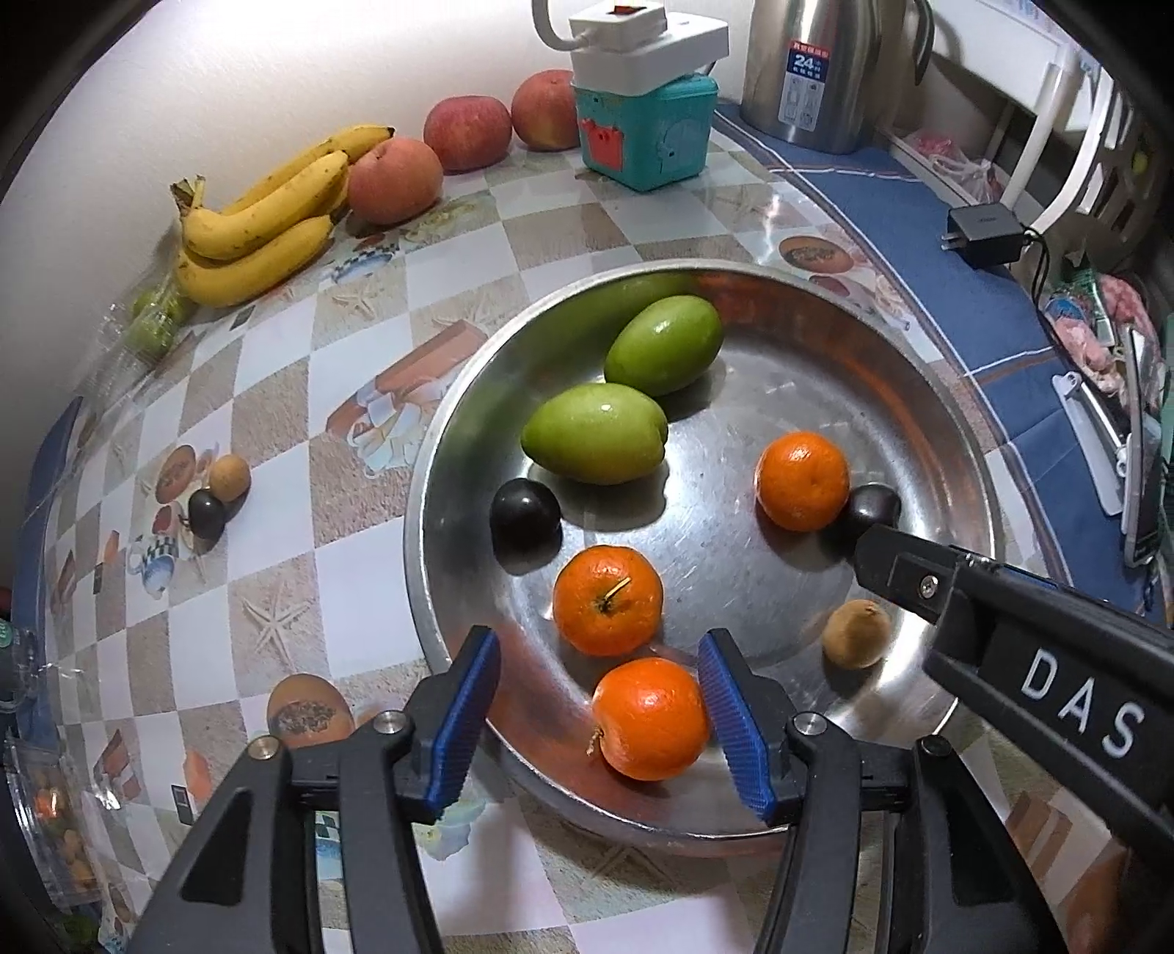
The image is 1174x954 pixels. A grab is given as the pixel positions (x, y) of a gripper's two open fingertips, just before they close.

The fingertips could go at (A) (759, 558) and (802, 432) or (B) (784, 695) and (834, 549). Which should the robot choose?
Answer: A

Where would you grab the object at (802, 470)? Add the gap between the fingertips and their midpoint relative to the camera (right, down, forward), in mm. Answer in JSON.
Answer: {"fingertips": [[770, 575], [813, 429]], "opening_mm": 69, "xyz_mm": [80, -8, 168]}

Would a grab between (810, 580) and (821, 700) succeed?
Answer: No

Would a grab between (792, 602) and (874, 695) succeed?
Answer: Yes

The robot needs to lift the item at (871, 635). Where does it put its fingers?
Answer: [[839, 577], [851, 694]]

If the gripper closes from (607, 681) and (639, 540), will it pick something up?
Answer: Yes

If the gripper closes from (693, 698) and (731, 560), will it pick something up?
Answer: No

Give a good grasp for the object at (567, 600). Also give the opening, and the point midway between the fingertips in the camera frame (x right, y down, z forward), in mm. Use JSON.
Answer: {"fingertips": [[527, 622], [688, 588]], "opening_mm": 60, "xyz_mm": [5, 32, 159]}

